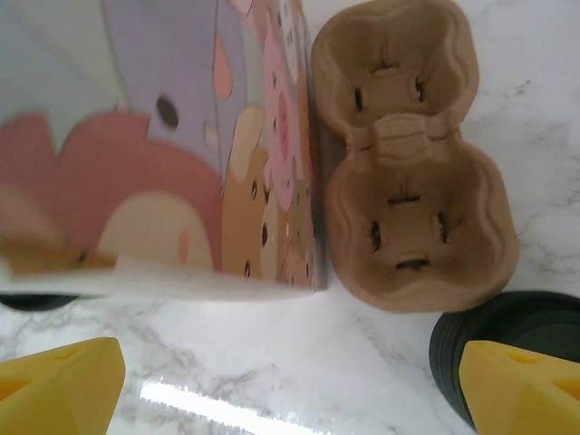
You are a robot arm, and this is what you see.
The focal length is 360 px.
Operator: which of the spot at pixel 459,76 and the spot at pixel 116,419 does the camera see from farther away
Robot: the spot at pixel 116,419
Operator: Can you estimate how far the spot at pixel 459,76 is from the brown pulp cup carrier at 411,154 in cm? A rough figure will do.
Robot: 6 cm
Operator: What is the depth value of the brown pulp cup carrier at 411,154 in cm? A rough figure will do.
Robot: 22 cm
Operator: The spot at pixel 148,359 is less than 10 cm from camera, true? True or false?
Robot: false
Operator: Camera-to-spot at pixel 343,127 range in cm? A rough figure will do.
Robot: 24 cm
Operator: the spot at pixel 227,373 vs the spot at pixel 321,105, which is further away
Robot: the spot at pixel 227,373
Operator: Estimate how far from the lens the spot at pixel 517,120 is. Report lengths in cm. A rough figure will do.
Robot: 27 cm
